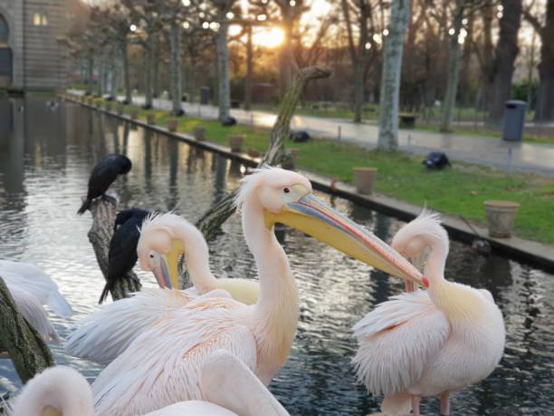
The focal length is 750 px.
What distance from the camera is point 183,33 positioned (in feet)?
184

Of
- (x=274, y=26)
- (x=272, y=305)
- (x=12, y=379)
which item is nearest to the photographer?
(x=272, y=305)

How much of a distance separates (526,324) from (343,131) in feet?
82.1

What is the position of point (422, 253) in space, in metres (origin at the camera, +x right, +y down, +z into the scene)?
(1.12, 0.35, 5.77)

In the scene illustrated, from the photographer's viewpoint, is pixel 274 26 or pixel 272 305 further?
pixel 274 26

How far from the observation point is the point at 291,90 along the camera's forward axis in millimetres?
8430

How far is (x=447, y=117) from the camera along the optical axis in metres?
32.6

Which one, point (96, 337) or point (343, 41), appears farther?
point (343, 41)

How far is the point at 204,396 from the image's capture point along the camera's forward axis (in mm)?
3264

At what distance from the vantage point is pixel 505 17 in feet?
123

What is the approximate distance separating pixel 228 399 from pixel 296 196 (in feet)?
4.94

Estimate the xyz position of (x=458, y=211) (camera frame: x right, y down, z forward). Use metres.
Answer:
(3.32, 0.07, 13.74)

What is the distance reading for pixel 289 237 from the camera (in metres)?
12.5

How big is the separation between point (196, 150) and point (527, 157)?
11303 mm

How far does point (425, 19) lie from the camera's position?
51.8 m

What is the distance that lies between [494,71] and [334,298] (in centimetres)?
3663

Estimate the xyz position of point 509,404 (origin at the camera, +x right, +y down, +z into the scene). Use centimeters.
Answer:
(197, 167, 639)

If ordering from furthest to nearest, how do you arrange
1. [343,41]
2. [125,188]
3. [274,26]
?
[343,41]
[274,26]
[125,188]

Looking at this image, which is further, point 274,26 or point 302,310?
point 274,26

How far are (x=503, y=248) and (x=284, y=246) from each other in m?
3.36

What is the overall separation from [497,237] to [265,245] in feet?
26.9

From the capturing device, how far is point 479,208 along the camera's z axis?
1383 centimetres

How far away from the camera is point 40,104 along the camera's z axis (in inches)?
2480
